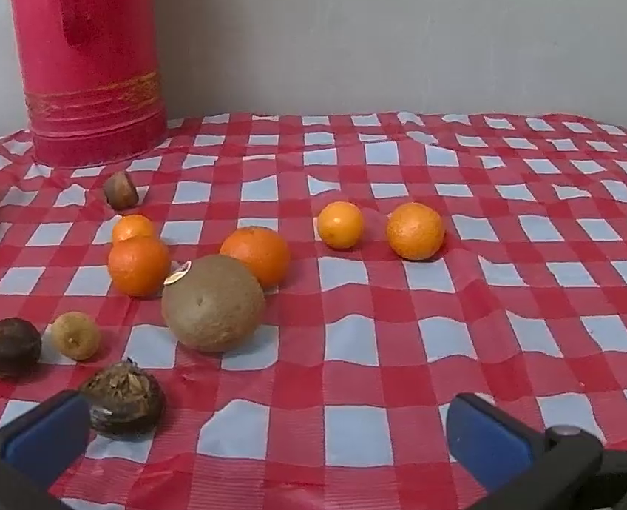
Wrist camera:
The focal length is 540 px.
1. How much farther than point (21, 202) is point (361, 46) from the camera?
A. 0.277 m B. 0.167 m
B.
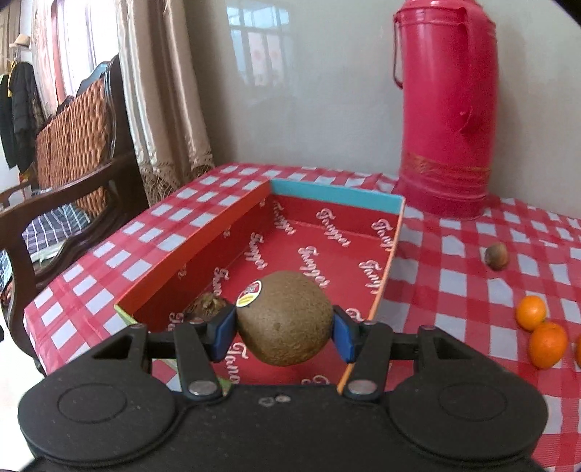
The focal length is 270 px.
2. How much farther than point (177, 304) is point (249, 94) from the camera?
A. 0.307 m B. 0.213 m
A.
